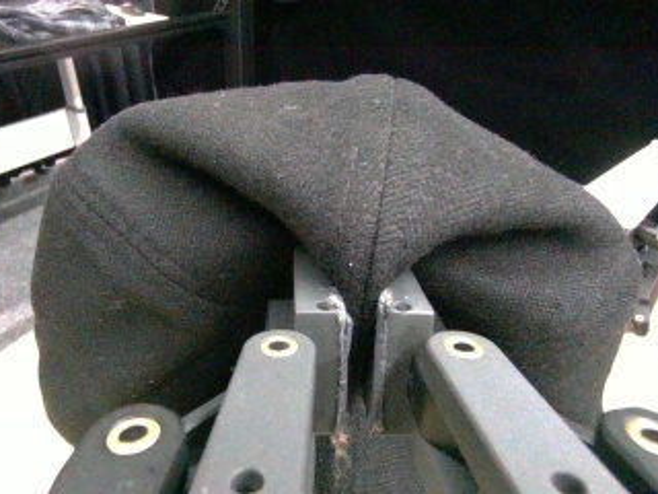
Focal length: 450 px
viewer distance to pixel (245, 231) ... 10.4 cm
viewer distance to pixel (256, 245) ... 10.4 cm
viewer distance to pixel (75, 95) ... 162.5 cm
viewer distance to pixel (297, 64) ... 154.2 cm
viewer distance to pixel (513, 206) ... 9.3 cm
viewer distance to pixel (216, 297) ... 10.7 cm
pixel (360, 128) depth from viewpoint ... 10.2 cm
